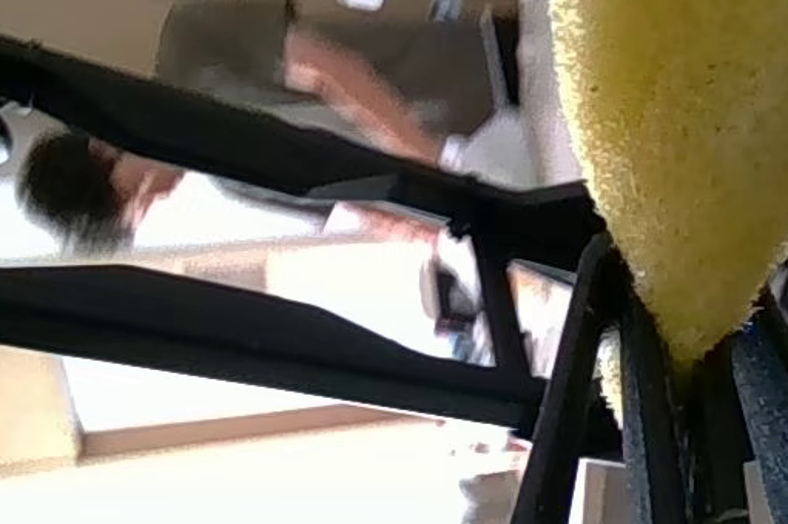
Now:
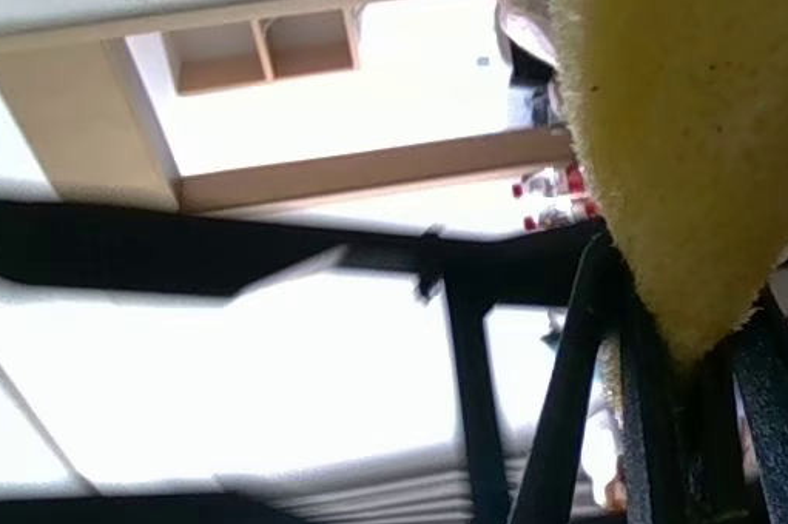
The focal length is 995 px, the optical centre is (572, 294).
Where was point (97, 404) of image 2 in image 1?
out of view
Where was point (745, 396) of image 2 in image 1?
on the gripper
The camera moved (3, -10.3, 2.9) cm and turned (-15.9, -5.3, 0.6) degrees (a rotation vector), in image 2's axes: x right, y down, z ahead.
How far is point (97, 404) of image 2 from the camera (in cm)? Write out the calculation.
Match in image 1: out of view, so can't triangulate
Estimated depth ≈ 385.7 cm
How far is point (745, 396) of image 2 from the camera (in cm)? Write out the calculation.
Match in image 1: it moves with the camera, so can't triangulate
Estimated depth ≈ 10.7 cm
